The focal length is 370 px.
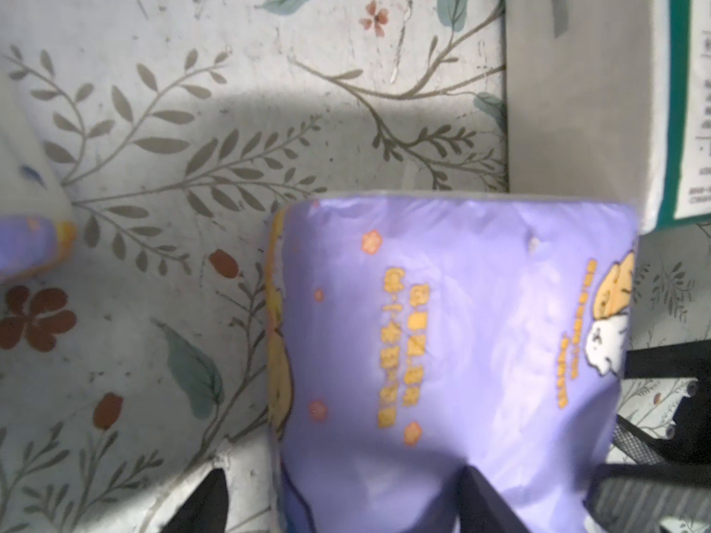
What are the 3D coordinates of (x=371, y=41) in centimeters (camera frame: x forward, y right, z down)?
(12.7, 0.5, -7.1)

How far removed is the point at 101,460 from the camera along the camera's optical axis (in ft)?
0.318

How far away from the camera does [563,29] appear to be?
0.131 metres

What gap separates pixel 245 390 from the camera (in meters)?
0.115

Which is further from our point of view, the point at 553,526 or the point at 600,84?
the point at 600,84

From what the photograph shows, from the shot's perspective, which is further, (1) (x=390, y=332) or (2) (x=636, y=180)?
(2) (x=636, y=180)

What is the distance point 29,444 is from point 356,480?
0.278ft

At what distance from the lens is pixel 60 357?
91mm

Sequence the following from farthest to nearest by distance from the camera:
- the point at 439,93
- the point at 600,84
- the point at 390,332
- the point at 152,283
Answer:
the point at 439,93, the point at 600,84, the point at 152,283, the point at 390,332

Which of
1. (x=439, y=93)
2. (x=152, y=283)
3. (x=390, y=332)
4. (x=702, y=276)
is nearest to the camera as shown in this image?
(x=390, y=332)

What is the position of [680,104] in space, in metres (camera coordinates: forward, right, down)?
(0.112, 0.094, -0.044)

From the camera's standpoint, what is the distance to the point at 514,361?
0.092 metres

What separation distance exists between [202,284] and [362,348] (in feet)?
0.184

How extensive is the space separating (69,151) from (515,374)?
123 millimetres

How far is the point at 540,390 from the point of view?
0.095 m

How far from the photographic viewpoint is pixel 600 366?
102 mm

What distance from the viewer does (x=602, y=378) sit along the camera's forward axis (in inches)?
4.07

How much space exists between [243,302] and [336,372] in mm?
48

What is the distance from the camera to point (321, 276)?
7.5 cm

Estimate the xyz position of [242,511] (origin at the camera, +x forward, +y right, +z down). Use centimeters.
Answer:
(11.6, -3.7, 7.5)

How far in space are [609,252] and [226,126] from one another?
0.361ft

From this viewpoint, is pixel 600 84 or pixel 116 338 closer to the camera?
pixel 116 338

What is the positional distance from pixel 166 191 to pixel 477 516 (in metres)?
0.108
